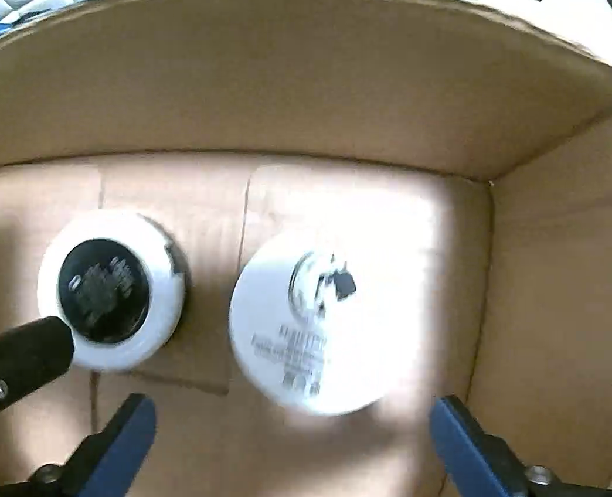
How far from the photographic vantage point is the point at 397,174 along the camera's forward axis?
16.7 cm

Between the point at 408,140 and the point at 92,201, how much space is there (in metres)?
0.16

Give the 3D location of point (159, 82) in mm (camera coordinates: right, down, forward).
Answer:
(-46, -55, 101)

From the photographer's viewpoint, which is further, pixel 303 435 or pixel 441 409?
pixel 303 435

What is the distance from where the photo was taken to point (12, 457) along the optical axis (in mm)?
163

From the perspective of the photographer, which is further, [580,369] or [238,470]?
[238,470]

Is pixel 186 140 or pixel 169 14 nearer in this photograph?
pixel 169 14

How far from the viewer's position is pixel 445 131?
0.12 m

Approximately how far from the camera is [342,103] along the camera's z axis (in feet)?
0.37

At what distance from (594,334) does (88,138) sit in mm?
210

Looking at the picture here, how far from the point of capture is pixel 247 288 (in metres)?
0.12

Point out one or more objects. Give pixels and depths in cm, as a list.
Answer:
- white jar (311, 326): 12.2 cm

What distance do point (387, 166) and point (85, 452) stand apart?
163mm

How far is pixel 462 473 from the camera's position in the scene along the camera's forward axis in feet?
0.26

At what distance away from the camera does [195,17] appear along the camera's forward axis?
0.231 feet

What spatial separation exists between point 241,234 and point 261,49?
97 mm

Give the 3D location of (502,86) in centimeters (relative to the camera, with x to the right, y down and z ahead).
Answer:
(5.3, -4.6, 8.2)

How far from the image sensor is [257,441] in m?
0.16
